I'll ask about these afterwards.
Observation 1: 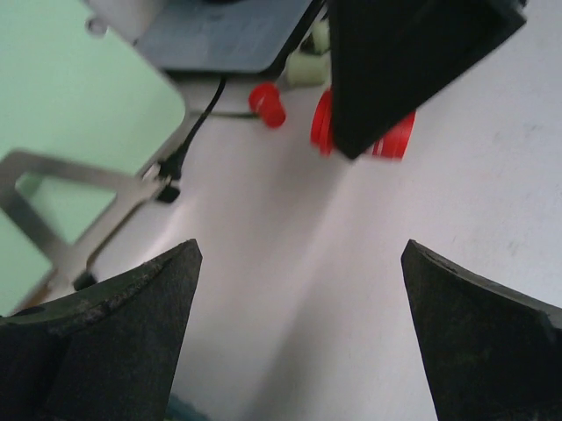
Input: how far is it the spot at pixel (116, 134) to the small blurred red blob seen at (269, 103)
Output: roughly 6.2 inches
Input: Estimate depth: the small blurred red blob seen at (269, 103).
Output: roughly 14.4 inches
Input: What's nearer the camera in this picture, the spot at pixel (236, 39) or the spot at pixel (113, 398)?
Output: the spot at pixel (113, 398)
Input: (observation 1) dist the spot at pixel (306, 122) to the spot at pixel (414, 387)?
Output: roughly 10.3 inches
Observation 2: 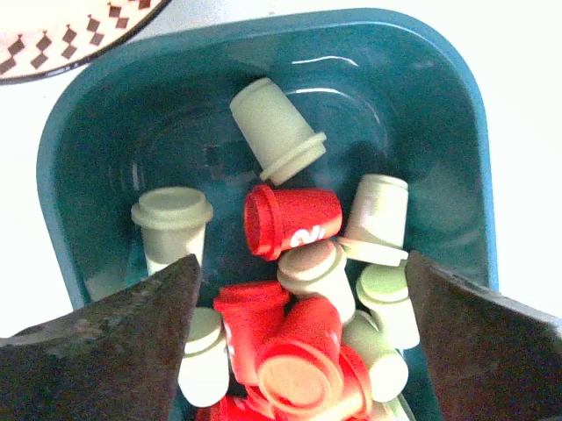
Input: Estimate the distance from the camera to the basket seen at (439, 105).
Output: roughly 5.6 inches
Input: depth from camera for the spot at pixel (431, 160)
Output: roughly 6.3 inches
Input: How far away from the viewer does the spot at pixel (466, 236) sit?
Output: roughly 5.9 inches
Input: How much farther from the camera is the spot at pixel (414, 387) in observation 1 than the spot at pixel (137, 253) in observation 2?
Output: 1.9 inches
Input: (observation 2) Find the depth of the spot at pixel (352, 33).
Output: roughly 4.9 inches
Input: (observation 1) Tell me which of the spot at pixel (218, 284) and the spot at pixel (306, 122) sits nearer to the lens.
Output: the spot at pixel (218, 284)
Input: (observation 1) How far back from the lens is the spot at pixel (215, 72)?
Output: roughly 15.8 inches
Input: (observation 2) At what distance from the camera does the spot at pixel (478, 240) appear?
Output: roughly 5.7 inches
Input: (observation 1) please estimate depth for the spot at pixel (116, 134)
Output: roughly 13.5 inches
